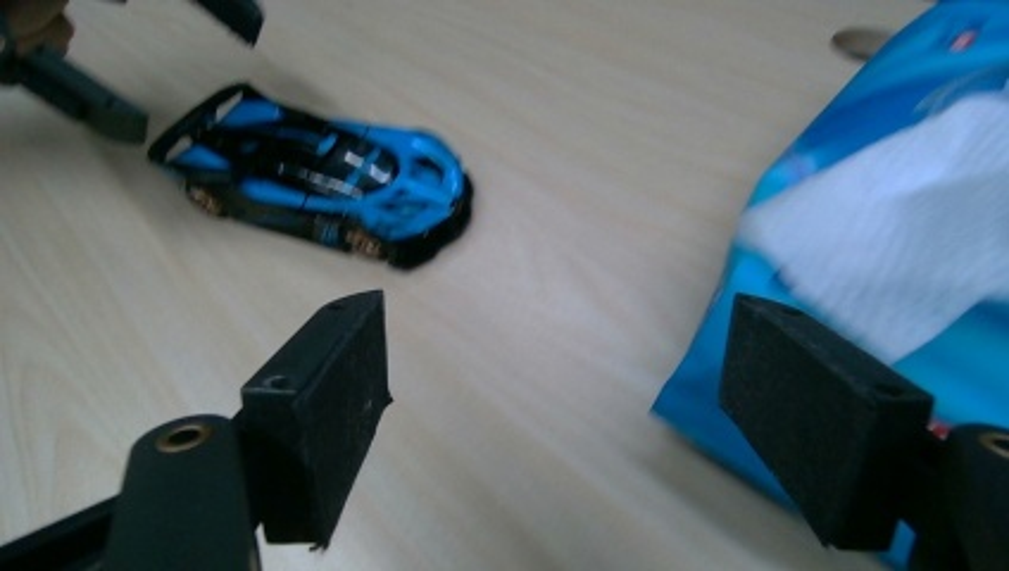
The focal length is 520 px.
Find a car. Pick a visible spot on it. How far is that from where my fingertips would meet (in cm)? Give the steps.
Where the fingertips would meet: pixel (544, 315), depth ≈ 11.2 cm
Car: pixel (355, 184), depth ≈ 23.0 cm
Ahead = object depth − fingertip depth = 23.0 − 11.2 = 11.8 cm
Right of the fingertips ≈ -7.5 cm
Down from the fingertips ≈ -5.1 cm
Total distance = √(ahead² + right² + down²) = √(11.8² + (-7.5)² + (-5.1)²) = 14.9 cm
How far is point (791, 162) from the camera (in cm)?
18.2
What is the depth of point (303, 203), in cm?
22.4
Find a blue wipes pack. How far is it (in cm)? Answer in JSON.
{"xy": [869, 243], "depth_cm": 13.6}
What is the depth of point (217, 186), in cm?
23.3
